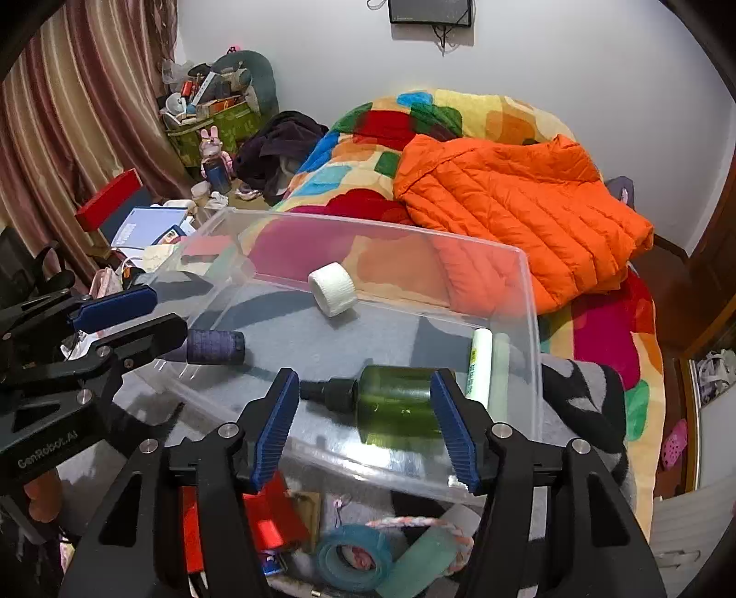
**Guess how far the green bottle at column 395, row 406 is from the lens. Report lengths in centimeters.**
Close to 14.2 cm.

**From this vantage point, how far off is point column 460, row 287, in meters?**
0.210 m, roughly.

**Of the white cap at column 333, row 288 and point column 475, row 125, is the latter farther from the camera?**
Yes

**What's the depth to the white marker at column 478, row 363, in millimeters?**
Estimated at 184 mm.

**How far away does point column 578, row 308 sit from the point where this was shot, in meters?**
I'd say 0.354 m.

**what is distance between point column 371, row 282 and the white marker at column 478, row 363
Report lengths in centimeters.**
Around 10.7 cm.

